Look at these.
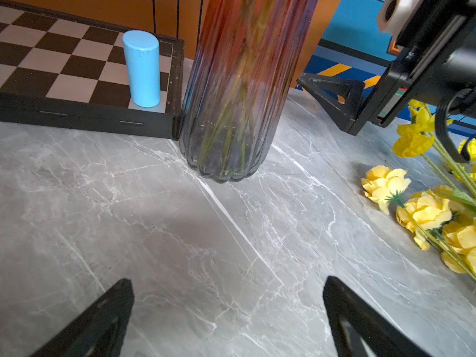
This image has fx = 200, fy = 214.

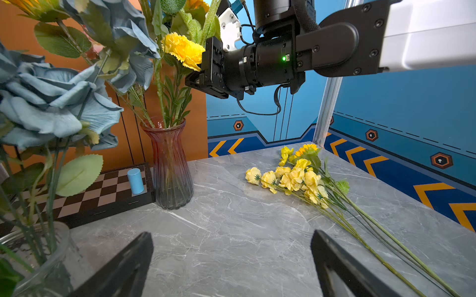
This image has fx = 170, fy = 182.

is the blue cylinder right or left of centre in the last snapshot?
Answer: Left.
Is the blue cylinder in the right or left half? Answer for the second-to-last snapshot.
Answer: Left.
